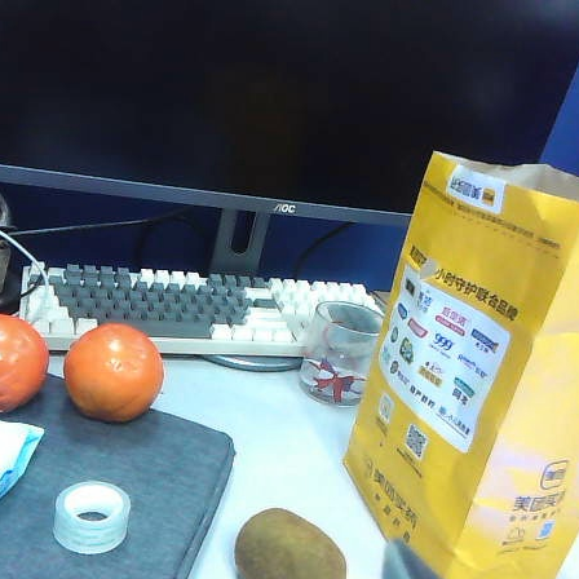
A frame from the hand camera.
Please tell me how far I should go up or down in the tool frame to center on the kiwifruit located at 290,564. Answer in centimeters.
Down: 22.8 cm.
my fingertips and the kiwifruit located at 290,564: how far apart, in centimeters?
Approximately 29.3 cm.
